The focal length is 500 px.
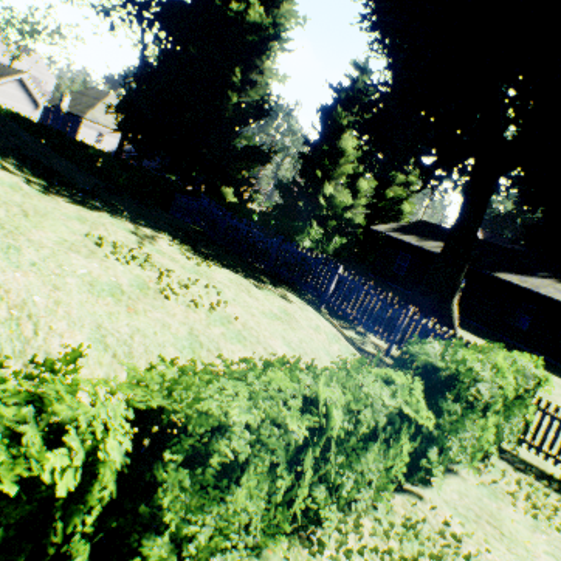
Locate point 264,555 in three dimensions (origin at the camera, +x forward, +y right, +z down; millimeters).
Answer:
(5295, -134, 2844)

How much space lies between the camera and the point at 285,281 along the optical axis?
52.0 ft

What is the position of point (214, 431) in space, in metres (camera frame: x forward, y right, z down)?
(4.25, -0.52, 1.25)

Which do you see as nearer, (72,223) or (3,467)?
(3,467)

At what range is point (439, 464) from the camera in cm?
831

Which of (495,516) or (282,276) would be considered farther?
(282,276)

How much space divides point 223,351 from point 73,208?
16.8 ft

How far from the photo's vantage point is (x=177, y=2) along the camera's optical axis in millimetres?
36770

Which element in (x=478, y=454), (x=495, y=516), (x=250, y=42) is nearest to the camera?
(x=495, y=516)

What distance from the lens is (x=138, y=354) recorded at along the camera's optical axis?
6.85m

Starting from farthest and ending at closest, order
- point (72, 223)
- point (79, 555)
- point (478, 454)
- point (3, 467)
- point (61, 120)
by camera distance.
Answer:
1. point (61, 120)
2. point (72, 223)
3. point (478, 454)
4. point (79, 555)
5. point (3, 467)

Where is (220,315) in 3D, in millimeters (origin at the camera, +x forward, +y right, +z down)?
(9176, -1025, 615)

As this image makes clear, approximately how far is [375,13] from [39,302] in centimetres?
2600

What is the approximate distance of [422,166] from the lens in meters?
31.6

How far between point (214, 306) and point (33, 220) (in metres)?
3.32

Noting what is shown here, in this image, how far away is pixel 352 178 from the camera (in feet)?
151

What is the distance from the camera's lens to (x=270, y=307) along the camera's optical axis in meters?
11.5

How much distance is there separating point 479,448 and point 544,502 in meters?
1.60

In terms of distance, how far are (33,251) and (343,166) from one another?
35.7m

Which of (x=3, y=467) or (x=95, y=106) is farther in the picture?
(x=95, y=106)

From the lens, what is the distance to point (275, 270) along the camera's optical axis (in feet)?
51.8

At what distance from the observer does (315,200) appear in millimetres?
41315

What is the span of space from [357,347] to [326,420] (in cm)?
781
